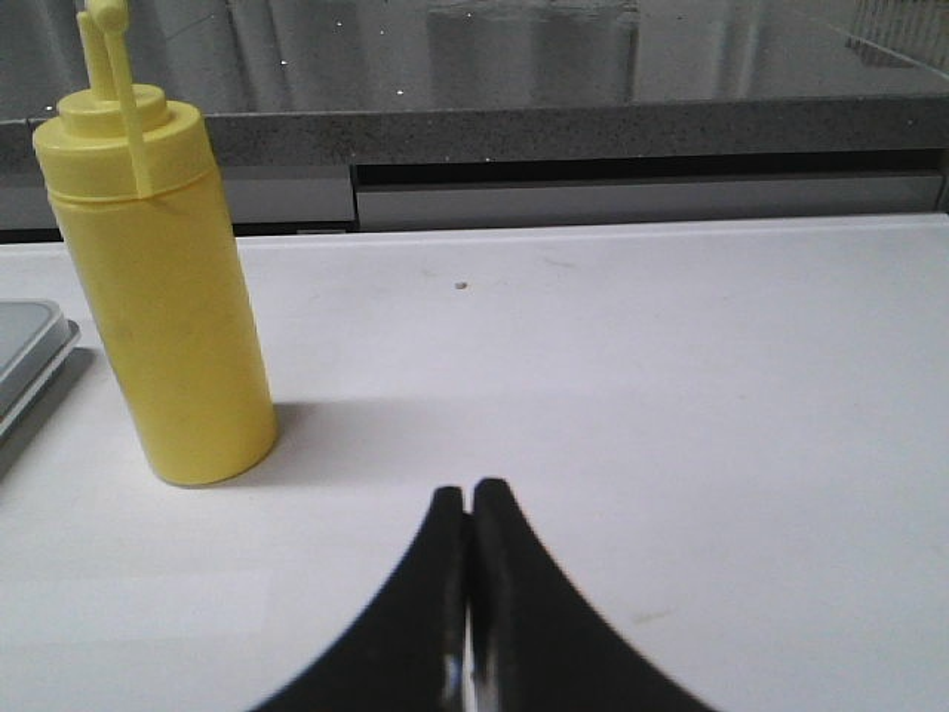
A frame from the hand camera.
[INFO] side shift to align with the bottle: 12.7 cm left
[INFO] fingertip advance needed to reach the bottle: 17.5 cm
